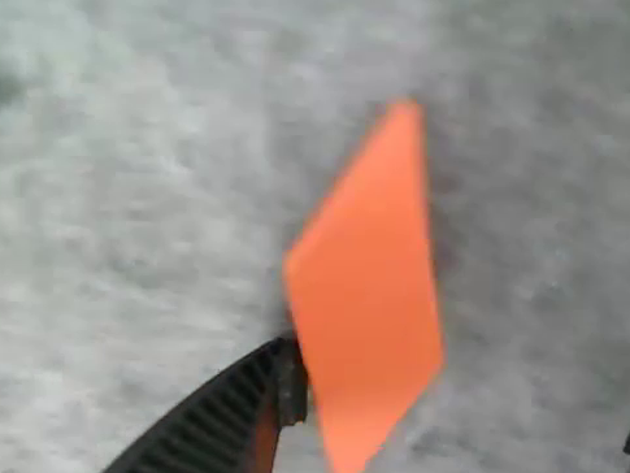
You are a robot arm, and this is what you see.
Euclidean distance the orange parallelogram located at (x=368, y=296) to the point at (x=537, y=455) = 5.2 cm
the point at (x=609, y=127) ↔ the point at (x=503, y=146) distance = 1.8 cm
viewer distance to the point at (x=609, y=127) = 9.8 cm
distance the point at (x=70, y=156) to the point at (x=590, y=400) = 11.0 cm
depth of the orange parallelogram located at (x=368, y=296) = 11.0 cm
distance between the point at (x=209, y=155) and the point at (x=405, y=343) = 5.1 cm
